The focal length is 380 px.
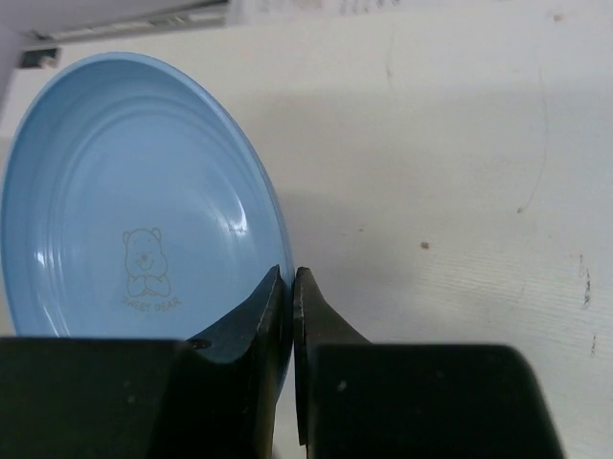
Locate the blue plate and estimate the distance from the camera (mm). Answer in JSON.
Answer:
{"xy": [134, 210], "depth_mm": 194}

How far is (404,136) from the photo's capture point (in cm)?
32.4

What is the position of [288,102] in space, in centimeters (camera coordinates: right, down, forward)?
(-1.8, -13.5, 38.1)

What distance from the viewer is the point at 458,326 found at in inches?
11.04

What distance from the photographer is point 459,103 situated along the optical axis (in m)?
0.31

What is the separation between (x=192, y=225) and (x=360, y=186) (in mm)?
188

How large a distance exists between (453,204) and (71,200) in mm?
265

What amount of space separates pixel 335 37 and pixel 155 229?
11.28 inches

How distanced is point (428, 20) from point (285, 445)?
367 millimetres

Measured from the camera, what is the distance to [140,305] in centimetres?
19.7

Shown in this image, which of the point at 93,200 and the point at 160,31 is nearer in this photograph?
the point at 93,200

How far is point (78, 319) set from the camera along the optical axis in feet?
0.70

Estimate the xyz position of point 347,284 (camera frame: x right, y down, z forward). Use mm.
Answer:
(35, 42, 322)

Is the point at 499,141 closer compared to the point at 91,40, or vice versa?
the point at 499,141

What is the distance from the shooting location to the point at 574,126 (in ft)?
0.89

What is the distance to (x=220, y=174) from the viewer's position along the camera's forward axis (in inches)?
6.68

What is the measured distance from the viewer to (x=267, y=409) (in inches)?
2.85
